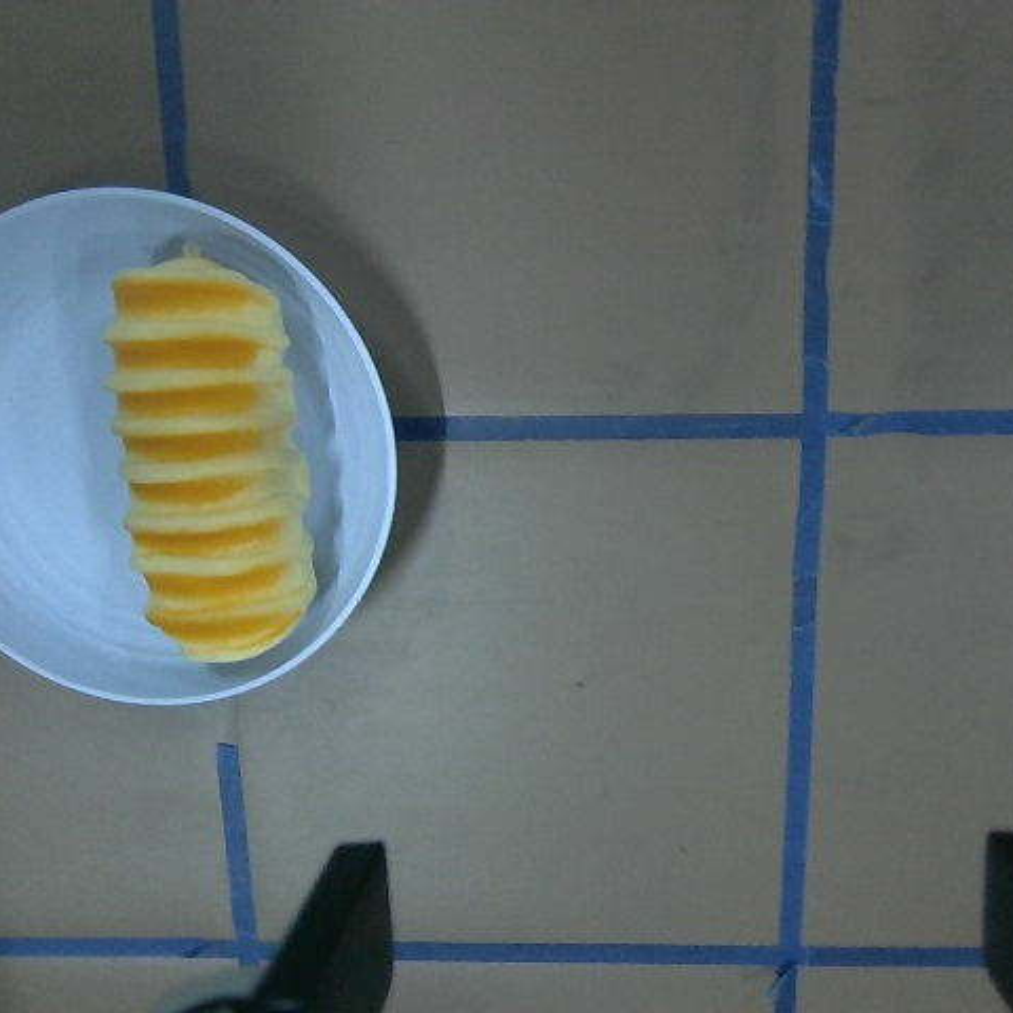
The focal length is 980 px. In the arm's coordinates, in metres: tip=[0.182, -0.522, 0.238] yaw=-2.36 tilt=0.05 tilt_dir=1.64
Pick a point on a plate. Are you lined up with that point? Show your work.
Plate: at (28, 494)
Spot straight below the gripper: (656, 560)
Gap right in the image ≈ -0.258 m
Gap up in the image ≈ 0.032 m
Image right, in the arm's axes = (cos(yaw), sin(yaw)) = (cos(-2.36), sin(-2.36)) = (-0.710, -0.704)
Image up, in the arm's axes = (-sin(yaw), cos(yaw)) = (0.704, -0.710)
Move = gap right × image right + gap up × image up = -0.258 × (-0.710, -0.704) + 0.032 × (0.704, -0.710) = (0.206, 0.159) m
Goal = tip + move = (0.182, -0.522) + (0.206, 0.159) = (0.388, -0.363) m
Distance to move = √(0.206² + 0.159²) = 0.260 m
Lined up (within 0.02 m)? 0.260 ≥ 0.02, so no
